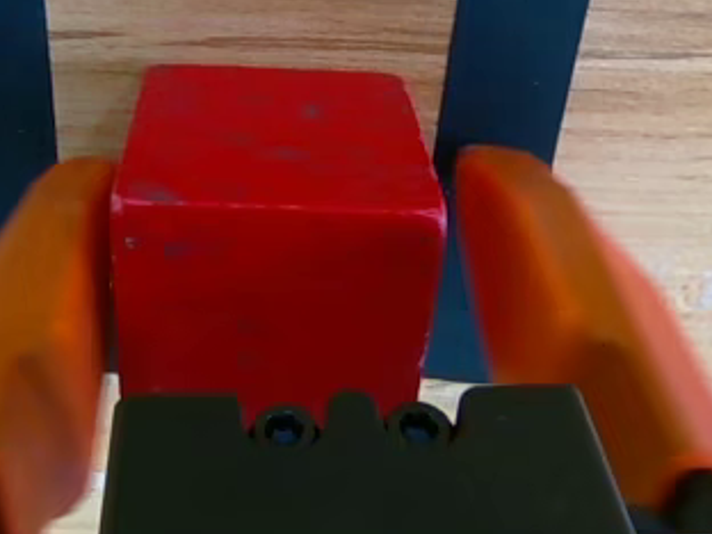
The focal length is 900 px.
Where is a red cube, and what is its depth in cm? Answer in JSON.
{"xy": [279, 220], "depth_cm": 10.4}
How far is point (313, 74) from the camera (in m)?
0.137
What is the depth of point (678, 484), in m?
0.082
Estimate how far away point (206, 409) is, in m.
0.077
